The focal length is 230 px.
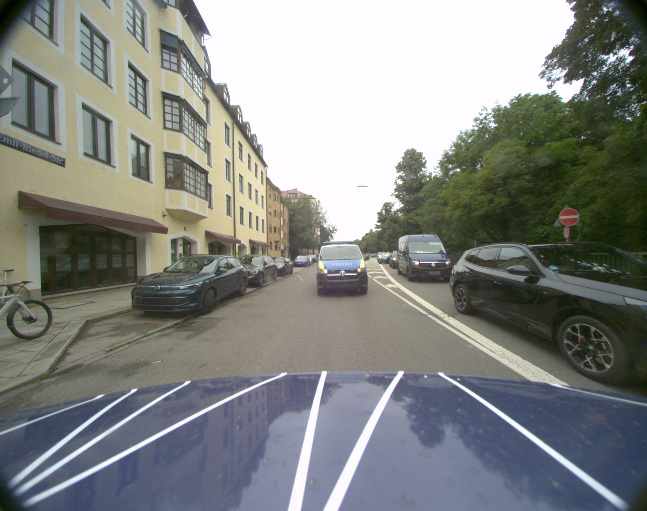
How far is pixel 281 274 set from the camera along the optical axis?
53.7 ft

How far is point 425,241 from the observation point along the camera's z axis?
484 inches

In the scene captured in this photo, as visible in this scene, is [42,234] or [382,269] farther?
[382,269]

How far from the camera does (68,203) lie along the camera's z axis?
7.53 metres

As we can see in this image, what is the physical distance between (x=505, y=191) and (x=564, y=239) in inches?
197

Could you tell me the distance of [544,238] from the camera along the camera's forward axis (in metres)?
15.0

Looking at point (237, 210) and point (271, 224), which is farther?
point (271, 224)

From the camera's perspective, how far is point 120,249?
10.4 metres

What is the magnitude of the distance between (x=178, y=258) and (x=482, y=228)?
2889 cm

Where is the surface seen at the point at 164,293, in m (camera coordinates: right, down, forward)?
(-3.90, 0.87, 5.54)

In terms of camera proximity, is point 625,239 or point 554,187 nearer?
point 625,239

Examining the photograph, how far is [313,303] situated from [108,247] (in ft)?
34.8

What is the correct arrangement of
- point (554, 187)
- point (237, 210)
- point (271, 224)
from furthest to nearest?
point (271, 224) > point (237, 210) > point (554, 187)

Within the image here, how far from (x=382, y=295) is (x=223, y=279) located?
5702 millimetres

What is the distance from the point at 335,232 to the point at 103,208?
55645 mm

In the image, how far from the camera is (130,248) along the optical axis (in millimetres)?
10706

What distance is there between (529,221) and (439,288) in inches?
463

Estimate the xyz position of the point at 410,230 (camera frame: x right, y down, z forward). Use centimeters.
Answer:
(1615, -515, 4268)

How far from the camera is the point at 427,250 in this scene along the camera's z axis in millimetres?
12961

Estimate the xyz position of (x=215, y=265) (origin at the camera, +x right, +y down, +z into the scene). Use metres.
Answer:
(-3.59, 0.23, 7.42)

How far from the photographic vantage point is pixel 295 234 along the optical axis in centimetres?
6313

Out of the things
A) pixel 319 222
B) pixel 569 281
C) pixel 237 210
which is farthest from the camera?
pixel 319 222

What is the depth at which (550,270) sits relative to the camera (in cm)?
435
